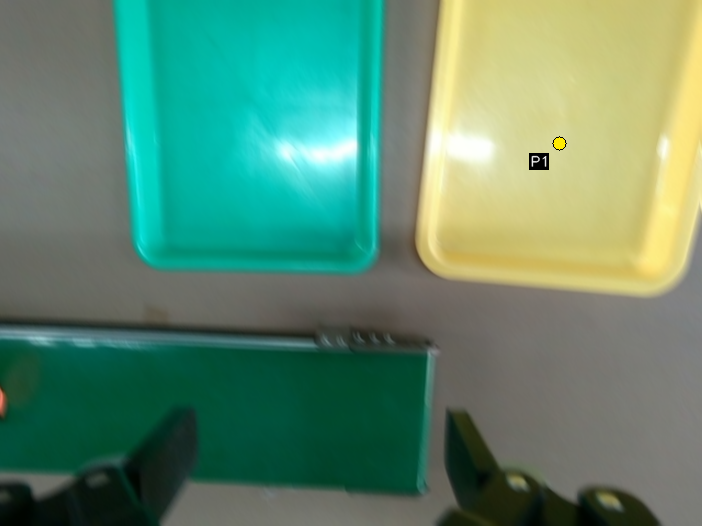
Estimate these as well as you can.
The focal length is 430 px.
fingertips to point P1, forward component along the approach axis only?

Approx. 0.274 m.

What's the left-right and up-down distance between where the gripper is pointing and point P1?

0.219 m to the right / 0.150 m up.

